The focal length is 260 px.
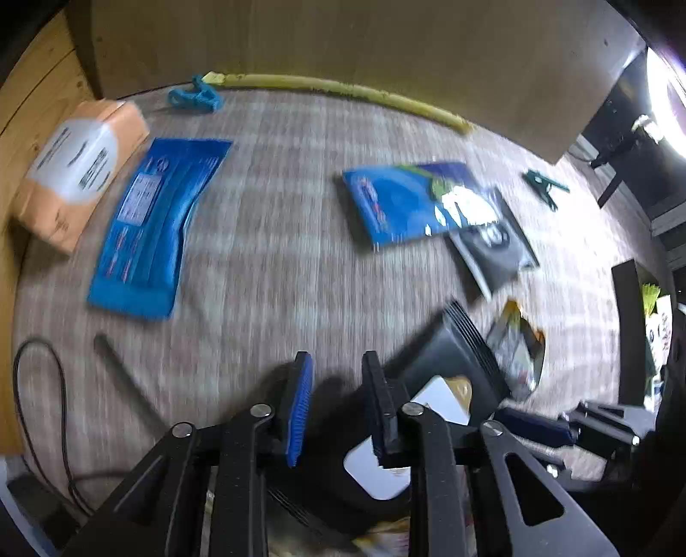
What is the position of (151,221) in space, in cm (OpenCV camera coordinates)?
(-11.0, -4.1, 12.1)

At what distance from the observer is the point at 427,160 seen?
176 millimetres

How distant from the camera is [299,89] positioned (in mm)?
171

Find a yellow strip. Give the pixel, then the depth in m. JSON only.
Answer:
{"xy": [343, 90], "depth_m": 0.172}

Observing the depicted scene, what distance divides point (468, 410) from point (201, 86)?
11.58 inches

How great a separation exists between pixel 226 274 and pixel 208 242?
2.2cm

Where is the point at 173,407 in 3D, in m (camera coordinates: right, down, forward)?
(-0.085, 0.060, 0.106)

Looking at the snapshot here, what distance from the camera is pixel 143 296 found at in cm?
11.2

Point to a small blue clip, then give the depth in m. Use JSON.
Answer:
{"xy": [193, 99], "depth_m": 0.139}

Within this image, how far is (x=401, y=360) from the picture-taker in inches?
5.34

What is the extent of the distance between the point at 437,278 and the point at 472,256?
31 mm

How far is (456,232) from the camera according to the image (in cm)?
15.9

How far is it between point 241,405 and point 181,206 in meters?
0.12

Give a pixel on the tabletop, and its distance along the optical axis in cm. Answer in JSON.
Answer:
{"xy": [266, 172], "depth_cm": 14.7}

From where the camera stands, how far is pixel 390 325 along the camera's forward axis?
13.9 centimetres

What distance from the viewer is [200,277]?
0.12m

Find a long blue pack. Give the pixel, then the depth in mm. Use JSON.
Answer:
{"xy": [150, 223], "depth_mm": 120}

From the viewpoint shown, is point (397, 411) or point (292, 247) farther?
point (292, 247)

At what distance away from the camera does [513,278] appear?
0.548 feet

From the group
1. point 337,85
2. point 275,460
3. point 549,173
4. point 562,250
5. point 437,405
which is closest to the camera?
point 275,460

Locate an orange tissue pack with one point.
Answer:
(77, 172)

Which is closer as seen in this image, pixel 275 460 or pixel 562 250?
pixel 275 460

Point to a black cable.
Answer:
[64,415]
